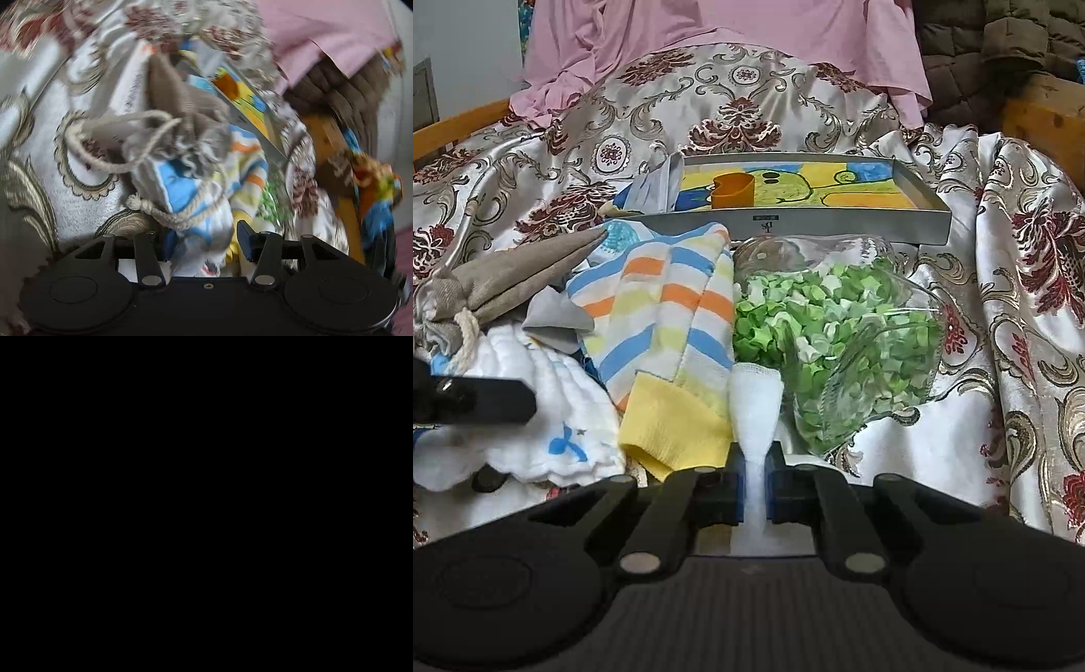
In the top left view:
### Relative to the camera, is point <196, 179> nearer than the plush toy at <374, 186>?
Yes

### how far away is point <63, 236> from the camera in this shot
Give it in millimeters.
89 millimeters

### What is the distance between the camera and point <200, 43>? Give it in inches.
12.5 inches

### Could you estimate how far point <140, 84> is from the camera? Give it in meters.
0.148 meters

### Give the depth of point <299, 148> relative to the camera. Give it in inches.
22.4 inches

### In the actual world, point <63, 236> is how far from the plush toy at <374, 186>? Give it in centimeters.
73.7 centimeters

